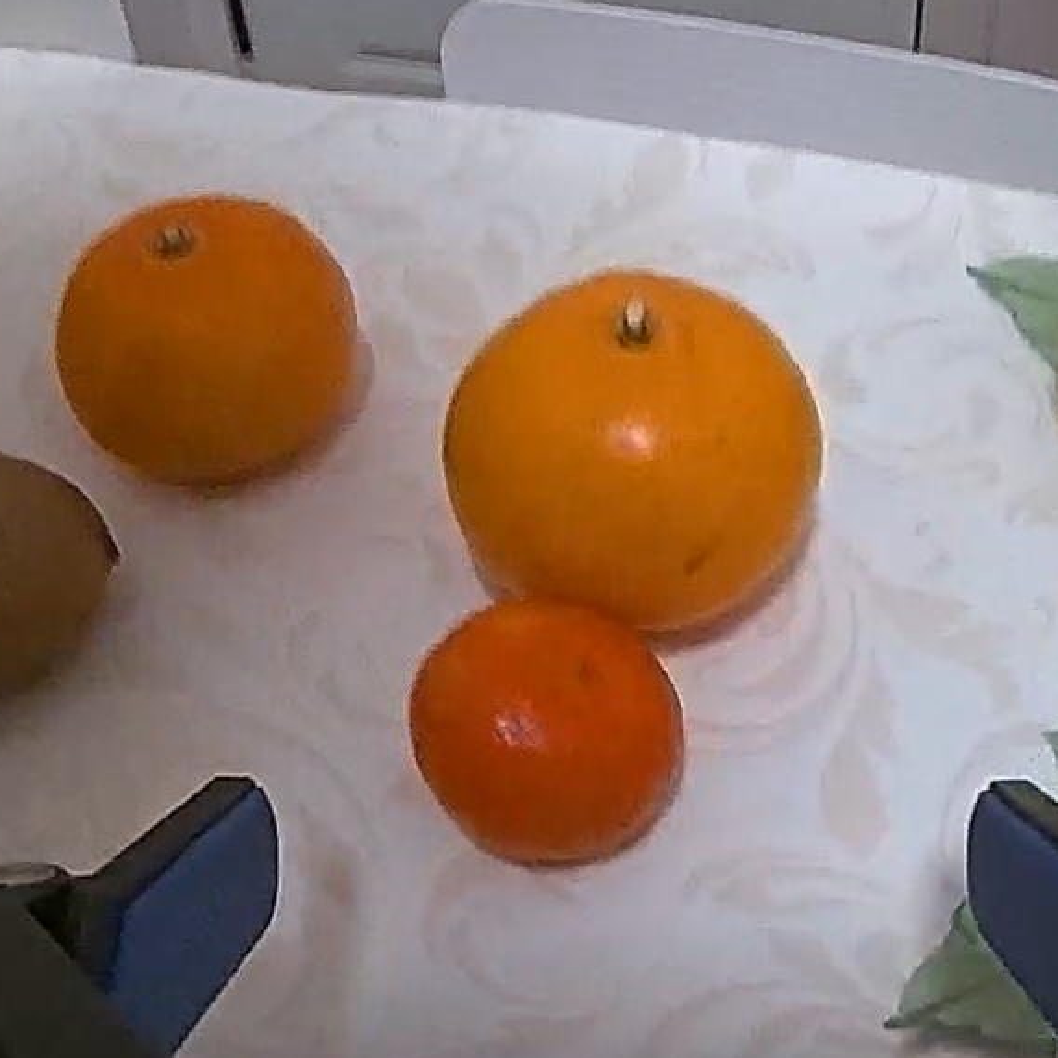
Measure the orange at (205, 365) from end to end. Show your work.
Real size ≈ 5.3 cm
Endpoints: (205, 196), (205, 483)
Apparent size = 483 - 196 = 287 px
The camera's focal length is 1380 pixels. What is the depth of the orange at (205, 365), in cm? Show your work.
Depth = focal length · real size / apparent size = 1380 · 5.3 / 287 = 25.5 cm
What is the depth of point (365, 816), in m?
0.21
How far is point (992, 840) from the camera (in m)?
0.13
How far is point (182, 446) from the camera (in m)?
0.24
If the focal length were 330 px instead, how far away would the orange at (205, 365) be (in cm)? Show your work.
Depth = focal length · real size / apparent size = 330 · 5.3 / 287 = 6.1 cm
